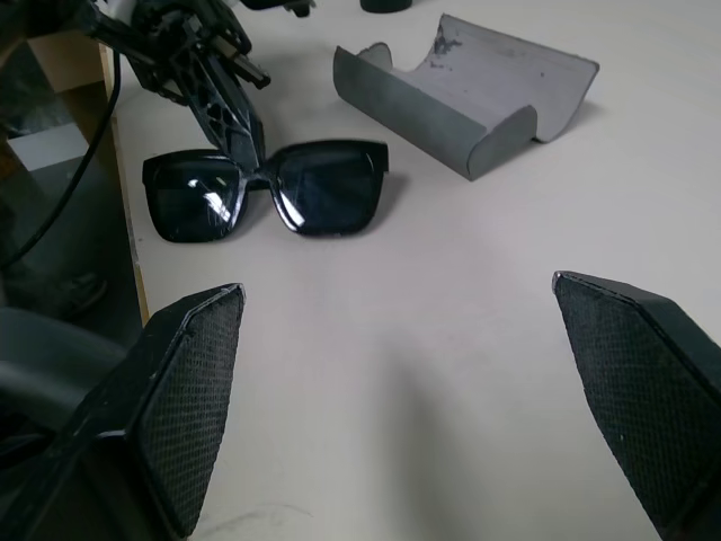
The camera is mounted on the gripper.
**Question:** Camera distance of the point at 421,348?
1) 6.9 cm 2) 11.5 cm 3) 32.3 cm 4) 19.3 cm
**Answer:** 4)

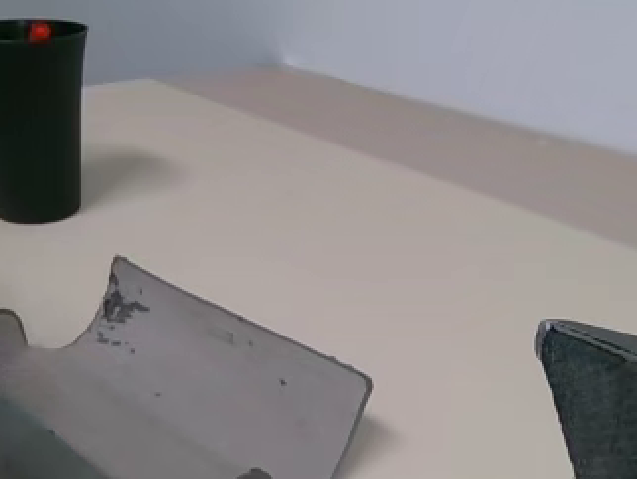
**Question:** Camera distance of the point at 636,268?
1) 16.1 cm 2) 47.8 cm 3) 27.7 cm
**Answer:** 2)

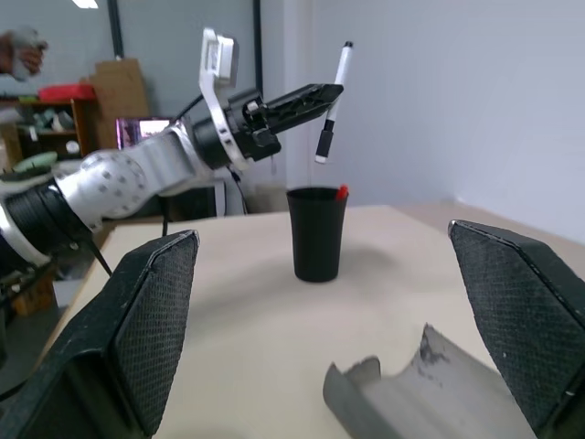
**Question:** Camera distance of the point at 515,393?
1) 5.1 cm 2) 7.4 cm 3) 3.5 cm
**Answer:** 2)

